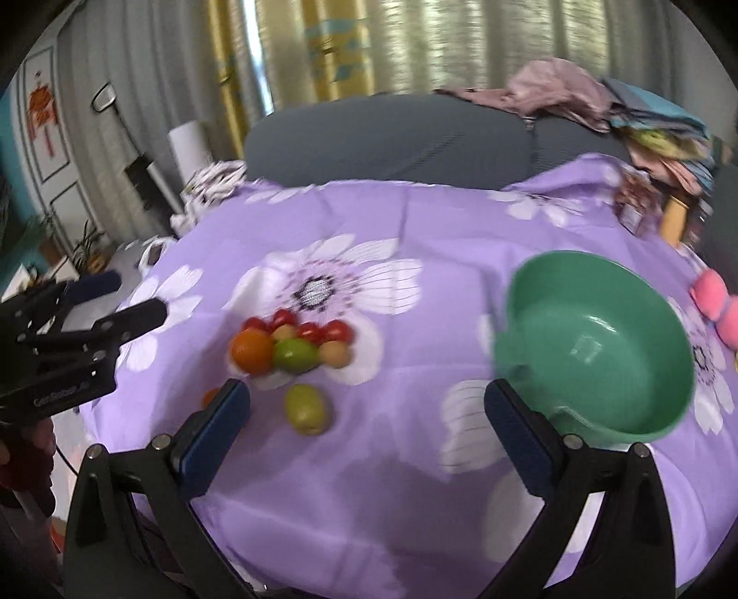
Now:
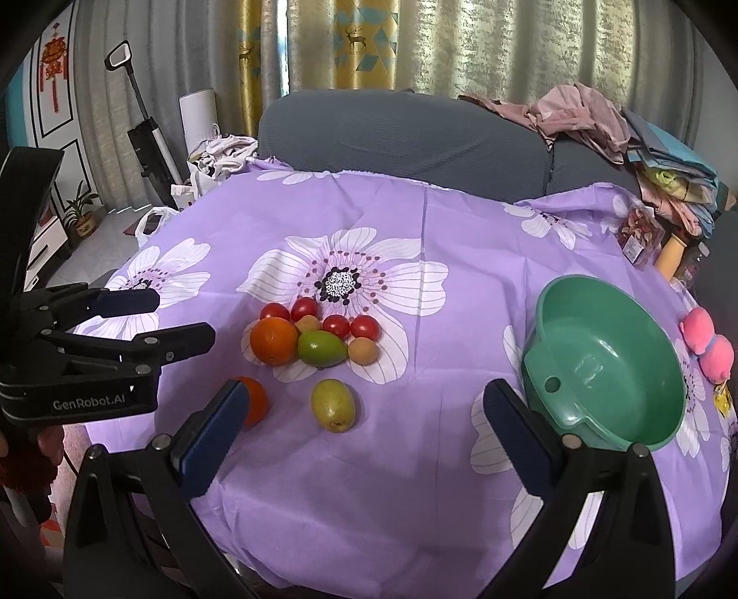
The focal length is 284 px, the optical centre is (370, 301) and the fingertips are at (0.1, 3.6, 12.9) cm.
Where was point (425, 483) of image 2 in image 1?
[402, 482]
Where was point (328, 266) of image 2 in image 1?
[304, 276]
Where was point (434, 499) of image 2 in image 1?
[408, 498]
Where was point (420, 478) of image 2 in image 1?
[396, 478]
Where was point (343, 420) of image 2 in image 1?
[315, 424]
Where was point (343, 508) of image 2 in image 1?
[322, 511]
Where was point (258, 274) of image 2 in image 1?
[241, 292]
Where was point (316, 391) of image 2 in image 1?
[289, 397]
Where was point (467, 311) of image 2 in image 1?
[441, 304]
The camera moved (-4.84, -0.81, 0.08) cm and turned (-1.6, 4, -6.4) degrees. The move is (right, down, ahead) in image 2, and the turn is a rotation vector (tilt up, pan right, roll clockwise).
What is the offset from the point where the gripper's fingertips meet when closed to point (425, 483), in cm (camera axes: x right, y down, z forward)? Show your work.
In image 1: (402, 482)
Lens distortion: too large to triangulate
Depth by eye ≈ 17.0 cm
Right of the camera ≈ 3.9 cm
Down from the camera ≈ 13.0 cm
From the fingertips = (right, down, depth) - fingertips = (3.9, 13.0, 17.0) - (0.1, 3.6, 12.9) = (3.8, 9.4, 4.1) cm
Would the fingertips close on that exact spot? no
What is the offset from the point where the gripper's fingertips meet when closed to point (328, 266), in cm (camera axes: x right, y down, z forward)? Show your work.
In image 1: (304, 276)
Lens distortion: small
With the camera's turn undone = (304, 276) rotated by (1.6, -4, 6.4) degrees = (286, 259)
Parallax in x = 286 - 328 = -42 px
Pixels from centre = 286 - 370 = -84 px
Depth = (focal length · move right - pixels from centre · move ahead) / parallax = (284 · (-4.84) - (-84) · 0.08) / (-42) = (-1374.56 - (-6.72)) / (-42) = -1367.84 / (-42) = 32.6 cm
Right of the camera = (x - centre x) · depth / focal length = (328 - 370) · 32.6 / 284 = -4.8 cm
Down from the camera = (y - centre y) · depth / focal length = (266 - 301) · 32.6 / 284 = -4.0 cm
From the fingertips = (right, down, depth) - fingertips = (-4.8, -4.0, 32.6) - (0.1, 3.6, 12.9) = (-4.9, -7.6, 19.7) cm
Would the fingertips close on that exact spot? no
